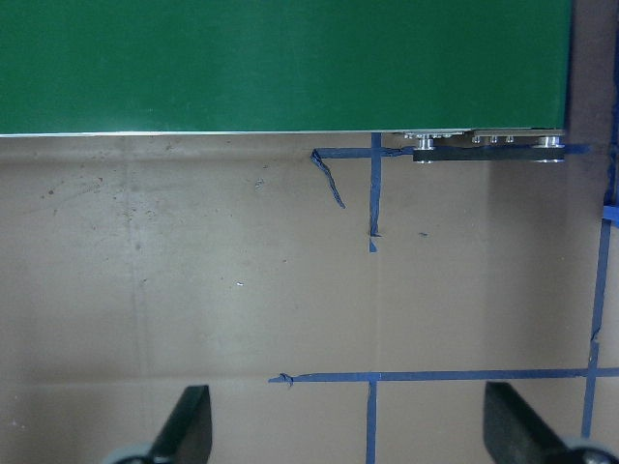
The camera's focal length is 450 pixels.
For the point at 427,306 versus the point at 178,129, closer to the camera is the point at 178,129.
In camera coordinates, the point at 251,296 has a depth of 47.3 centimetres.
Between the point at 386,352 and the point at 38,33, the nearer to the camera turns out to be the point at 38,33.
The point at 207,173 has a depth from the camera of 45.3 centimetres.
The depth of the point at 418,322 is 47.8 centimetres.
